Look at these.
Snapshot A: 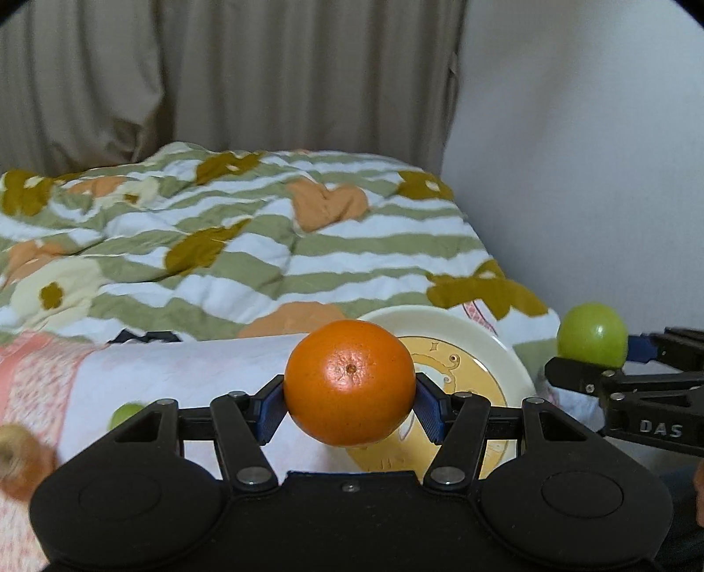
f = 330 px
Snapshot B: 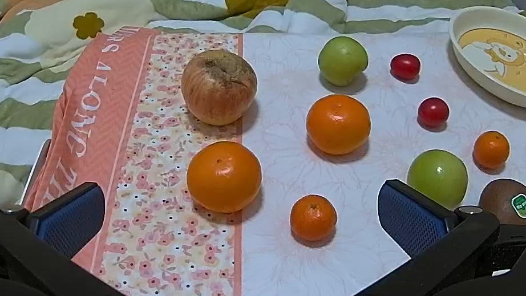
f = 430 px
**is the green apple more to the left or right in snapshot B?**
right

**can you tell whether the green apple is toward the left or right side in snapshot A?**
right

